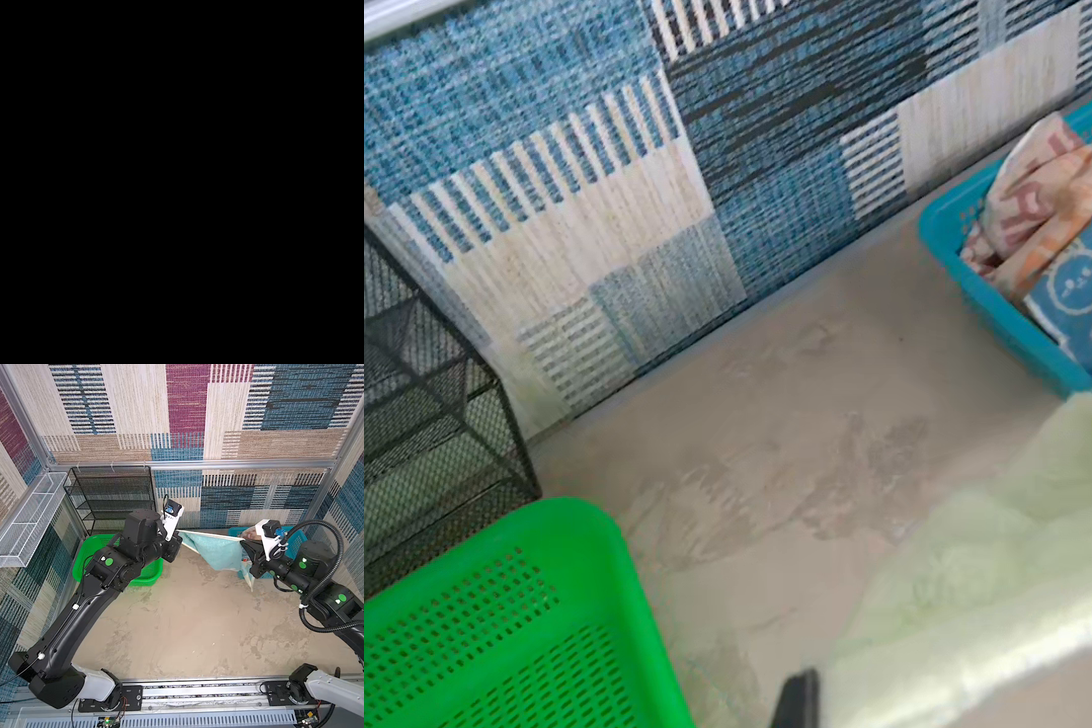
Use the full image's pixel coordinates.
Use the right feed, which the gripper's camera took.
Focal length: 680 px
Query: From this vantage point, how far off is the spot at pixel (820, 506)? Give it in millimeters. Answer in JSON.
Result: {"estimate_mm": 556}
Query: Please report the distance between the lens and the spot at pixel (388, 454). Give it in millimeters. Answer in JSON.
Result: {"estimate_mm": 610}
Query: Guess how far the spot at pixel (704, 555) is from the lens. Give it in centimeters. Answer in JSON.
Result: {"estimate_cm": 56.5}
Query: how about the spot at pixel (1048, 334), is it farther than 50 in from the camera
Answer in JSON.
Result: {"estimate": false}
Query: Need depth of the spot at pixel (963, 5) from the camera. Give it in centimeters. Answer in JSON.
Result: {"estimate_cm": 59.8}
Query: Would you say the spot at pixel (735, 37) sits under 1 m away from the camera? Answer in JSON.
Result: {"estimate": true}
